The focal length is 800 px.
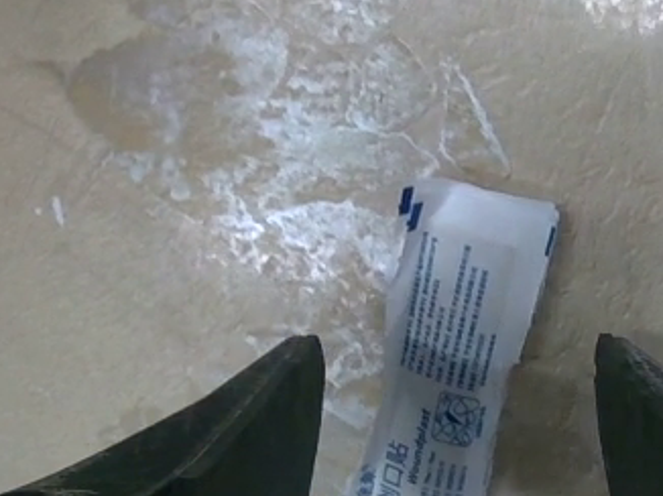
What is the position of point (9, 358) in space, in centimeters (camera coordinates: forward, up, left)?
(20.6, -2.7, 7.7)

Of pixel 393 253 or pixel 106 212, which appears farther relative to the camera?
pixel 106 212

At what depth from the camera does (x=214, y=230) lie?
181mm

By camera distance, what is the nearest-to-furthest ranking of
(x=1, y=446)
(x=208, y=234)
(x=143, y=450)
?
(x=143, y=450)
(x=208, y=234)
(x=1, y=446)

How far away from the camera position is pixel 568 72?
0.487ft

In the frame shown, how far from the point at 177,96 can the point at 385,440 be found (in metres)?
0.085

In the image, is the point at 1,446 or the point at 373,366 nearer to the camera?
the point at 373,366

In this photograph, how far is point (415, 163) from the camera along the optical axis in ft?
0.531

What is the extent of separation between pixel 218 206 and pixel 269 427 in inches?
3.00

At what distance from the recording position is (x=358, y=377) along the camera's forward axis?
175 mm

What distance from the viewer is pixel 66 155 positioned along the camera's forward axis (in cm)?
19.0

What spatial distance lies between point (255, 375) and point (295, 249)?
0.054 meters

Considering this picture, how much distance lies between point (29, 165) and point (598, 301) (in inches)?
5.13

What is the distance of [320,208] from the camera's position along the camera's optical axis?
171 millimetres

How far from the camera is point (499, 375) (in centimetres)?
15.7

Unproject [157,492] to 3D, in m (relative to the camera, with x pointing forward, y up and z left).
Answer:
(0.080, -0.024, 0.016)

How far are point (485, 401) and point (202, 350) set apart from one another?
66 millimetres

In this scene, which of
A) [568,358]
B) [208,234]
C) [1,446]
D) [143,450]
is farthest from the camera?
[1,446]

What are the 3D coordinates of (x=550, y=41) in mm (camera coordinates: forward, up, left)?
(149, 39, -42)

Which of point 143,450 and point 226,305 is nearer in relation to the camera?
point 143,450

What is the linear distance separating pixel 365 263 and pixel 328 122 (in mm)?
30

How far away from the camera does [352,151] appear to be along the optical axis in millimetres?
166

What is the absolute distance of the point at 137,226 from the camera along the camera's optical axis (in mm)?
187
